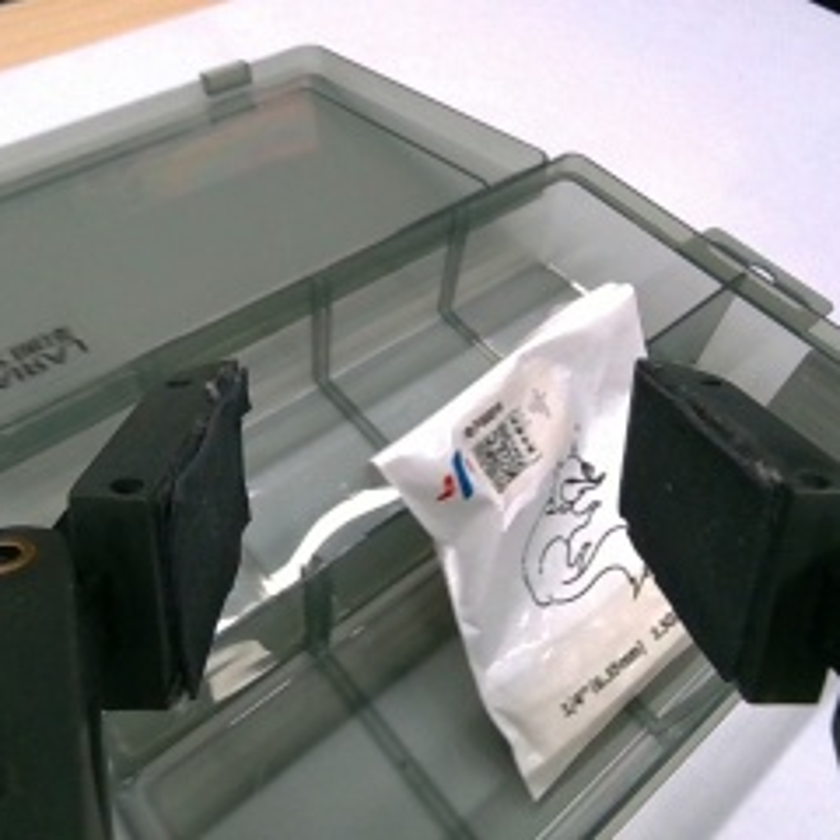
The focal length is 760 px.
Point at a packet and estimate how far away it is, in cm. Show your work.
Position in the image: (540, 526)
Edges: (498, 364), (645, 685)
Size in pixels = √((645 - 498)² + (685 - 364)²) = 353 px
Real size ≈ 7.9 cm
Depth = focal length · real size / size in pixels = 760 · 7.9 / 353 = 17.0 cm
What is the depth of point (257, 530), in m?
0.191
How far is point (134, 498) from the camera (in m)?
0.073
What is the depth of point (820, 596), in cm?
7.5
